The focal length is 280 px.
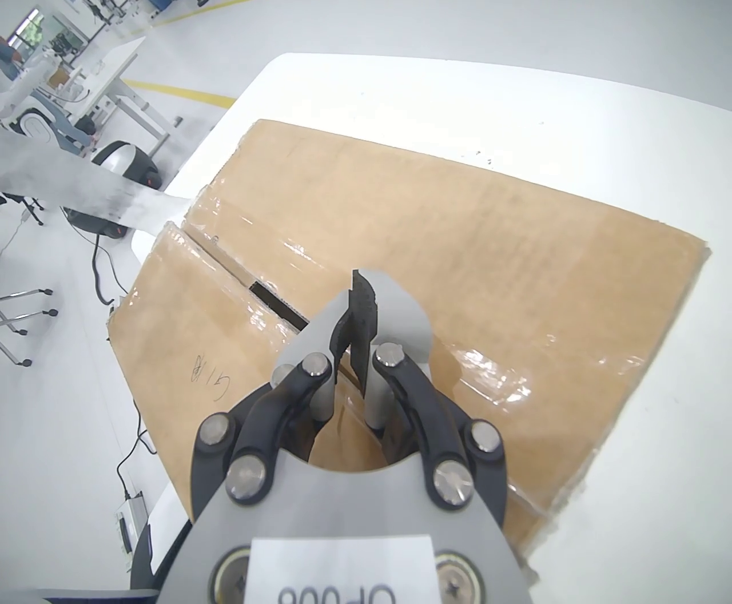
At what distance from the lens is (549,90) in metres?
0.310

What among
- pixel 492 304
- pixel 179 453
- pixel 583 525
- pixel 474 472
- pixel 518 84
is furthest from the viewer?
pixel 518 84

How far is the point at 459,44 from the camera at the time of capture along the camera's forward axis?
1266 millimetres

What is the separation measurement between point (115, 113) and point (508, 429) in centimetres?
479.1

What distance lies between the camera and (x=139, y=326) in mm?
210

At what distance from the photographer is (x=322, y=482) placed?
0.185 ft

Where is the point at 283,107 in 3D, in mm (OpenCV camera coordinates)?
(-142, -374, 547)

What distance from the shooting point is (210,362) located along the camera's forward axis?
0.167 meters

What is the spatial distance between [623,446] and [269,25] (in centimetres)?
338.4

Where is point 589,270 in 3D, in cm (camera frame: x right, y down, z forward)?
(9.6, -0.8, 10.5)

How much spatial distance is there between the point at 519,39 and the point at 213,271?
169.7 centimetres

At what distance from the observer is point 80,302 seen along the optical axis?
1.866 metres

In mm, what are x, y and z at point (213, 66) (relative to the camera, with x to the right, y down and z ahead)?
(-1311, -2108, 2446)

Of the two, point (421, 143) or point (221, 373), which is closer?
point (221, 373)

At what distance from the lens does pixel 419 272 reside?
0.445ft

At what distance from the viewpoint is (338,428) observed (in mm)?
120

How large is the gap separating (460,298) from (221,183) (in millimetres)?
218

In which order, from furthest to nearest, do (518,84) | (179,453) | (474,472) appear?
(518,84)
(179,453)
(474,472)

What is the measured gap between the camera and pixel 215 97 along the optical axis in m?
2.157

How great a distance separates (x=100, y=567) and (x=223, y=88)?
3115 mm

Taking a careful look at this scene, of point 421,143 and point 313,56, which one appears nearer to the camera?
point 421,143

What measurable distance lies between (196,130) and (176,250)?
248.3 centimetres
